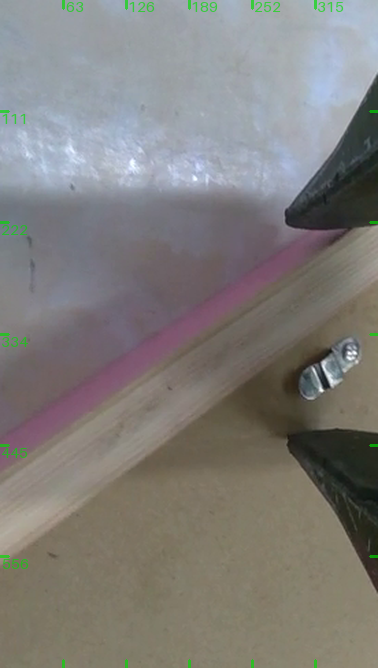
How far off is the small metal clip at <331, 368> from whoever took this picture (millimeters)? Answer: 162 mm
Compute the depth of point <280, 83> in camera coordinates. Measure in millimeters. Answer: 154 mm
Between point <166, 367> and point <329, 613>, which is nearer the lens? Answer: point <166, 367>
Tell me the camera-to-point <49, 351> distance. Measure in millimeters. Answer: 133 mm
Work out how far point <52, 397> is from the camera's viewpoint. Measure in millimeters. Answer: 134 mm
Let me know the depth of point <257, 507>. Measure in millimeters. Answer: 159 mm
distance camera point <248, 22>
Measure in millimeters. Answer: 149 mm
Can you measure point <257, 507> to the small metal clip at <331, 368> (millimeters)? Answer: 42 mm
